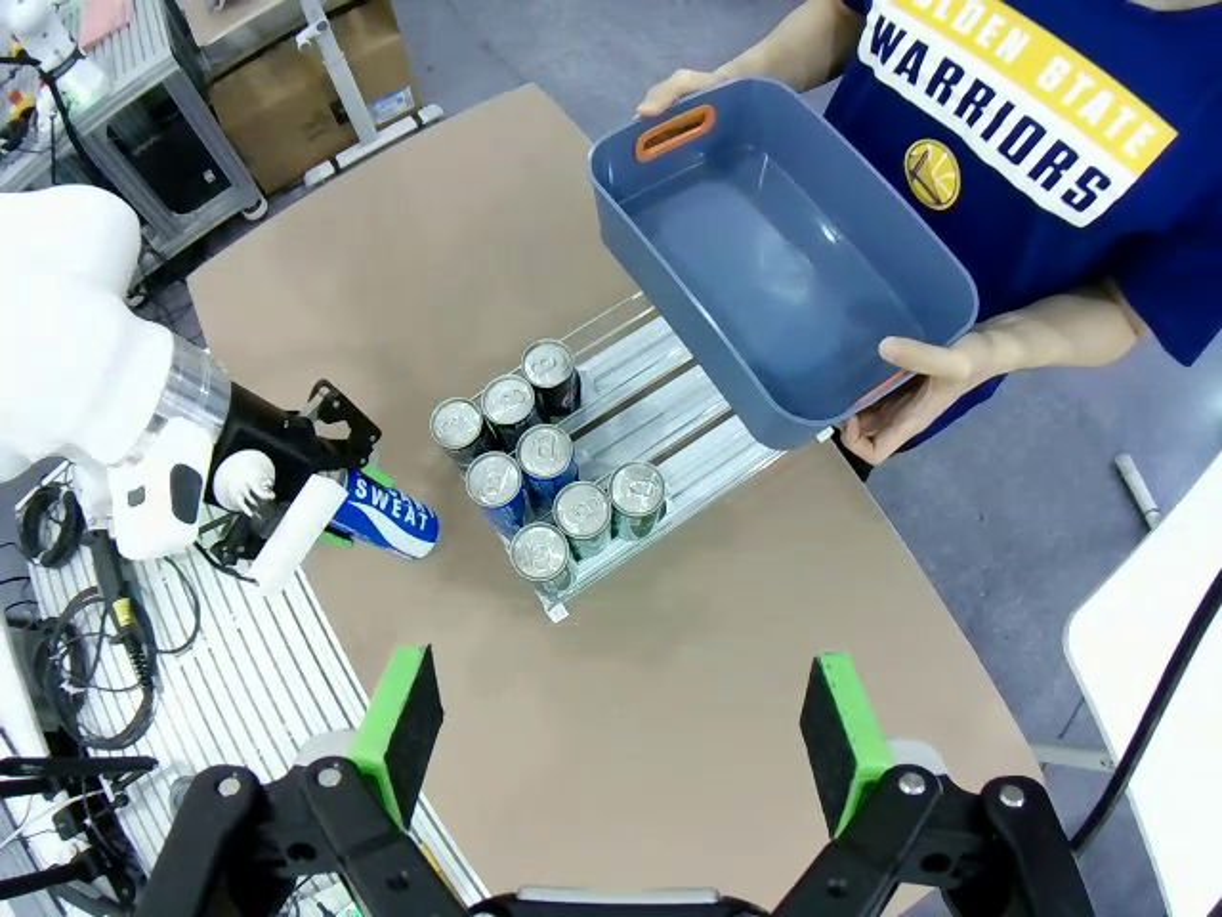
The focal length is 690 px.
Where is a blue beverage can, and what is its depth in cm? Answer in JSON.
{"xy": [545, 447], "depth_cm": 62.2}
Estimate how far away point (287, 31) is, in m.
1.621
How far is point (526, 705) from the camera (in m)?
0.697
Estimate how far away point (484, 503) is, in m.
0.610
